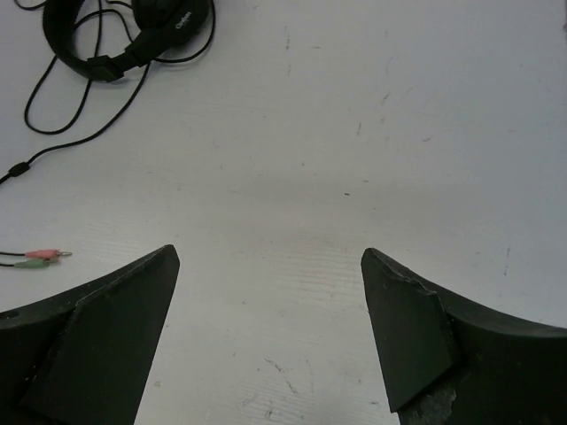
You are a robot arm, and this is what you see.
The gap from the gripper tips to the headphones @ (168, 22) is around 32.8 cm.
